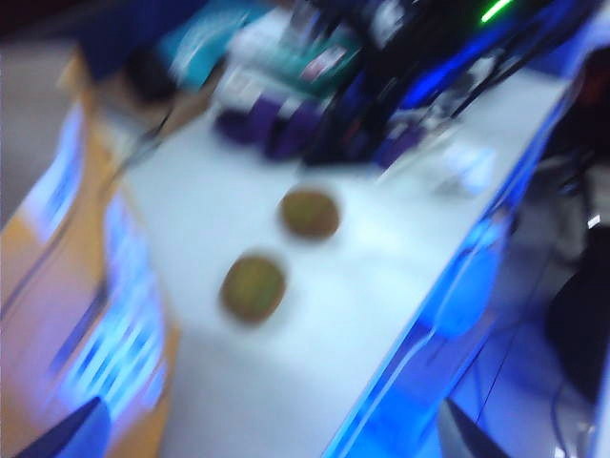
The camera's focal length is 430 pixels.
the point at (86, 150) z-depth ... 20.8 centimetres
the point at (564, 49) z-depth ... 63.6 centimetres
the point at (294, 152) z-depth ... 57.1 centimetres
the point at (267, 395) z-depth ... 37.7 centimetres
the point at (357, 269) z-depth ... 46.1 centimetres
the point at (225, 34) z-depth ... 70.1 centimetres
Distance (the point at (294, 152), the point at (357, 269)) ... 19.5 centimetres
